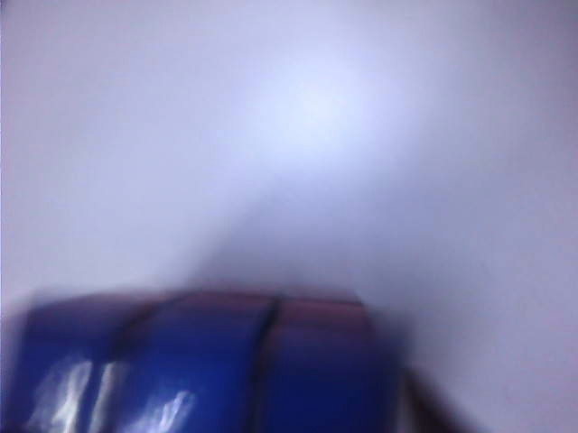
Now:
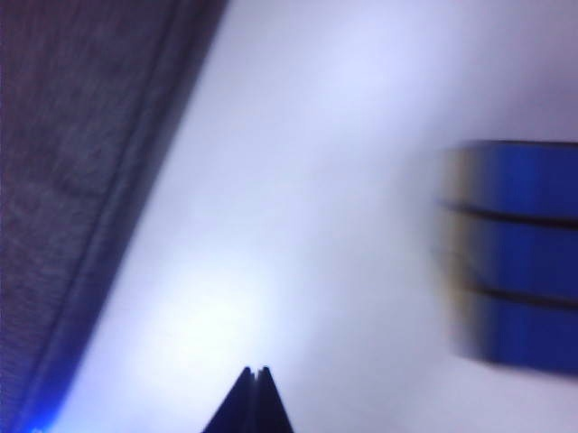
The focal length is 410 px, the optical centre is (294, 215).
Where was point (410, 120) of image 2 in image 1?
[155, 241]
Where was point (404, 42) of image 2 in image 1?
[146, 136]
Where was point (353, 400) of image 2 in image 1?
out of view
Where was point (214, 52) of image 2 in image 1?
out of view
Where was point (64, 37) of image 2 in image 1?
out of view
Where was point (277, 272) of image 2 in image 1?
out of view
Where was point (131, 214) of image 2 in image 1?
out of view
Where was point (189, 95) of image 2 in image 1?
out of view
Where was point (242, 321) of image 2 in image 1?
out of view
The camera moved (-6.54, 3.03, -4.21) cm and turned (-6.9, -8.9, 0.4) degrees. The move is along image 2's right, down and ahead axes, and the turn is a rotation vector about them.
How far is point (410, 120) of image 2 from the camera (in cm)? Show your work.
Match in image 1: (155, 241)
Lens distortion: small
With the camera's turn undone = (155, 241) rotated by (6.9, 8.9, -0.4) degrees = (223, 192)
Parallax in x = 223 - 410 = -187 px
Pixels from centre = 223 - 294 = -71 px
Depth = (focal length * move right - pixels from centre * move ahead) / parallax = (410 * (-6.54) - (-71) * (-4.21)) / (-187) = (-2681.4 - 298.91) / (-187) = -2980.31 / (-187) = 15.9 cm
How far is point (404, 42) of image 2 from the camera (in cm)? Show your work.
Match in image 1: (146, 136)
Lens distortion: small
With the camera's turn undone = (146, 136) rotated by (6.9, 8.9, -0.4) degrees = (211, 89)
Parallax in x = 211 - 404 = -193 px
Pixels from centre = 211 - 294 = -83 px
Depth = (focal length * move right - pixels from centre * move ahead) / parallax = (410 * (-6.54) - (-83) * (-4.21)) / (-193) = (-2681.4 - 349.43) / (-193) = -3030.83 / (-193) = 15.7 cm
